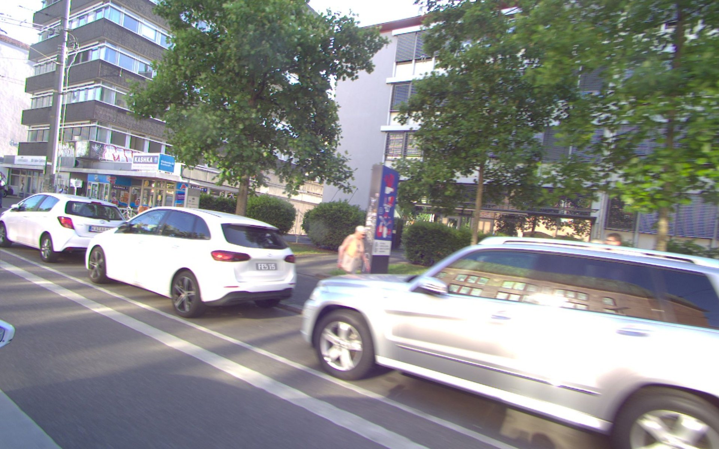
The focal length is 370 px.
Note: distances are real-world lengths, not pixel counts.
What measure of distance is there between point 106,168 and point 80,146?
329 centimetres

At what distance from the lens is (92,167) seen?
29.2 meters

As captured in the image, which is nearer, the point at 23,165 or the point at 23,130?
the point at 23,165

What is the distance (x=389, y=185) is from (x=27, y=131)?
164 feet

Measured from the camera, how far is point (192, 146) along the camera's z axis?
1061cm

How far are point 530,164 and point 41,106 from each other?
4337cm

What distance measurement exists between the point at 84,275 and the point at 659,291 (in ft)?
28.9

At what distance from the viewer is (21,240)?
880cm

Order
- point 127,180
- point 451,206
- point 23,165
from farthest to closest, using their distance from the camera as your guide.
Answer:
point 23,165 > point 127,180 > point 451,206

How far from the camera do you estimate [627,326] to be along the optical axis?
2.76m

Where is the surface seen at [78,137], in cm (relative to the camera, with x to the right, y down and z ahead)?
(-2655, -873, 3470)

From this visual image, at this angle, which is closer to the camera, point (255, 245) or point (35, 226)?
point (255, 245)

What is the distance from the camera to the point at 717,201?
7.93 meters

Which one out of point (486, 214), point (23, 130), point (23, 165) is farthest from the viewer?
point (23, 130)

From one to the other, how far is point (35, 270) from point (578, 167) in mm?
12063

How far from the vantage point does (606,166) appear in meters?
8.86

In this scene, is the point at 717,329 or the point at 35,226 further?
the point at 35,226

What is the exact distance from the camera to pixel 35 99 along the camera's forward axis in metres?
41.5

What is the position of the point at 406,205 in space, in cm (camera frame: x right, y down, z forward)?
(153, -95, 1246)

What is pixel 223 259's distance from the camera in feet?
16.9

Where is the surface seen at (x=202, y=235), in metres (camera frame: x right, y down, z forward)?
(-2.32, 0.02, 5.40)

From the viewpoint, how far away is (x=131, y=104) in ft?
38.4

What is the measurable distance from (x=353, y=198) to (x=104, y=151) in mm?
19893
